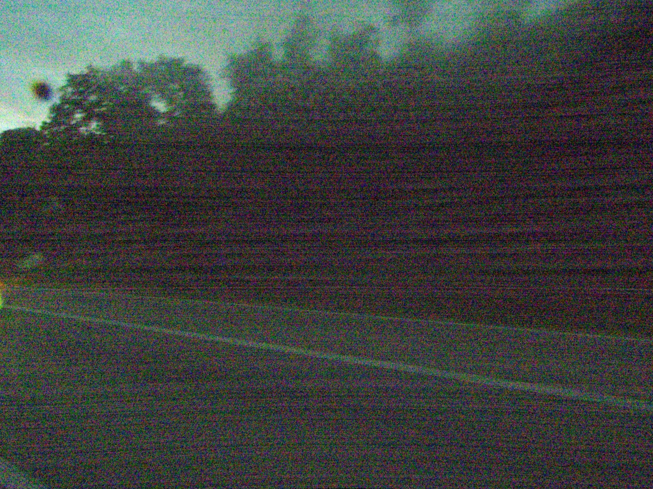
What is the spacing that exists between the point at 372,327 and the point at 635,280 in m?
7.51

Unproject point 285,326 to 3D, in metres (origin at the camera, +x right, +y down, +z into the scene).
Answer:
(-0.85, 1.66, 8.43)

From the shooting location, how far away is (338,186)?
16.9 metres

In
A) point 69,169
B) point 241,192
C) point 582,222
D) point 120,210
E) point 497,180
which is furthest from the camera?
point 69,169

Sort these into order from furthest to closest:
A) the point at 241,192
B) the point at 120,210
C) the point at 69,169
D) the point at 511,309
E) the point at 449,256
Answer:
1. the point at 69,169
2. the point at 120,210
3. the point at 241,192
4. the point at 449,256
5. the point at 511,309

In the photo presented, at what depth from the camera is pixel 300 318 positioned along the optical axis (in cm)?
954

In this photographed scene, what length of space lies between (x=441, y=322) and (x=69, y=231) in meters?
30.3

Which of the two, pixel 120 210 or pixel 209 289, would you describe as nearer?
pixel 209 289

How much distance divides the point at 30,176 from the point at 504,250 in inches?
1479

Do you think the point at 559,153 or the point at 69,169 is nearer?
the point at 559,153

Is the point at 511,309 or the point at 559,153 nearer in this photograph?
the point at 511,309

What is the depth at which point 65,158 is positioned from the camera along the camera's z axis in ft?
107

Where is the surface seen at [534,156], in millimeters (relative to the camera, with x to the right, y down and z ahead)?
(6801, -2775, 12809)

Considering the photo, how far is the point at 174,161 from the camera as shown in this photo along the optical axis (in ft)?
78.7

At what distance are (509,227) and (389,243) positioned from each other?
447cm

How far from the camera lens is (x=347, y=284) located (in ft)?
36.8

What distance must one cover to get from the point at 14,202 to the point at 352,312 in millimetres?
37635

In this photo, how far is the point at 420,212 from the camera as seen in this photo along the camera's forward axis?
48.7 feet

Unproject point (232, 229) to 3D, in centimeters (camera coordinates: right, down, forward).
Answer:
(-474, -73, 2064)

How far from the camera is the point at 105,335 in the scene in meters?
7.86

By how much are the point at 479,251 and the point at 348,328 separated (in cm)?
684

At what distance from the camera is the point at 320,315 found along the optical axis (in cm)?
1004

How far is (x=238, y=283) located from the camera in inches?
532
